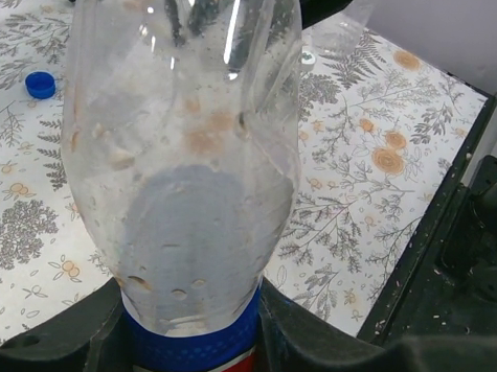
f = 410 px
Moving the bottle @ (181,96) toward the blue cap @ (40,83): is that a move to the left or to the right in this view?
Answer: left
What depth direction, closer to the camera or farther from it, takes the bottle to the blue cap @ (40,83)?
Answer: farther
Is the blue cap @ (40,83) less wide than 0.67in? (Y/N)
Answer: N
